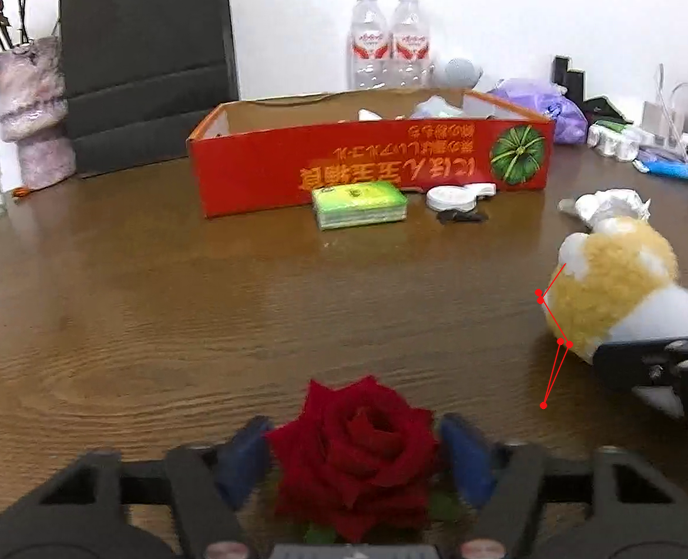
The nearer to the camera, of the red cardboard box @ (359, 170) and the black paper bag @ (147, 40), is the red cardboard box.
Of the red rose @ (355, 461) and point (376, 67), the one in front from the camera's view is the red rose @ (355, 461).
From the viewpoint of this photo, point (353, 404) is 13.0 centimetres away.
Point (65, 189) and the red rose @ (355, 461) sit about 60.8 centimetres from each other.
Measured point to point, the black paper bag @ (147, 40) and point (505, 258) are 53.8 centimetres apart.
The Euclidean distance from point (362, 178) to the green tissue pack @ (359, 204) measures 5.5 centimetres.
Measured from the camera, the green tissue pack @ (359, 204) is 31.9 centimetres away.
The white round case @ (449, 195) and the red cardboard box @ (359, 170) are 7.8 centimetres apart.
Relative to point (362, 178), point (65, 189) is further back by 16.5 centimetres.
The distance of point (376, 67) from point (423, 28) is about 10.1 centimetres.
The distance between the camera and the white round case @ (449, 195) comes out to 35.4 centimetres.
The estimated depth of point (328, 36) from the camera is 63.3 centimetres.
